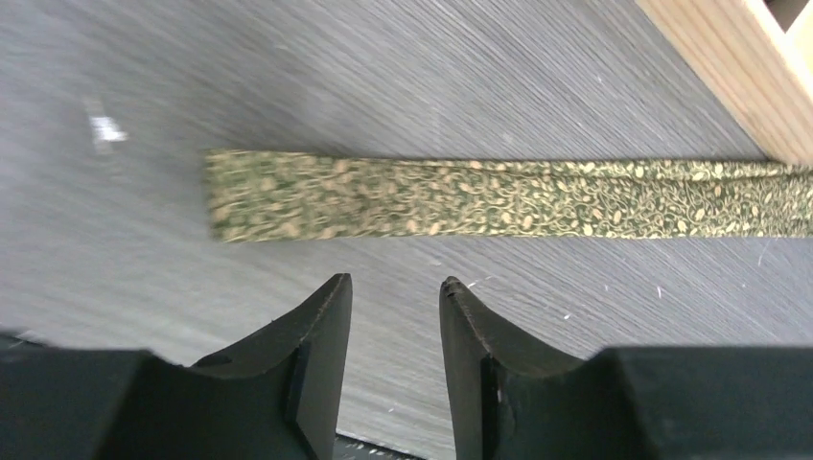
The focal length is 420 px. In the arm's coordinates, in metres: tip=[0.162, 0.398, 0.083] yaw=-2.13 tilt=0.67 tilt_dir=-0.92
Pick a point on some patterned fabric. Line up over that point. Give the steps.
Patterned fabric: pixel (286, 195)
Going straight down, the gripper lands at: (358, 238)
Error right in the picture ≈ -0.034 m
Error up in the picture ≈ 0.027 m
Picture right, in the arm's axes = (cos(yaw), sin(yaw)) = (cos(-2.13), sin(-2.13)) = (-0.531, -0.848)
Picture up, in the arm's axes = (-sin(yaw), cos(yaw)) = (0.848, -0.531)
Move = error right × picture right + error up × picture up = -0.034 × (-0.531, -0.848) + 0.027 × (0.848, -0.531) = (0.041, 0.014) m
New position = tip + move = (0.162, 0.398) + (0.041, 0.014) = (0.203, 0.412) m
Distance to move = √(0.041² + 0.014²) = 0.043 m
Lined up already (within 0.02 m)? 0.043 ≥ 0.02, so no
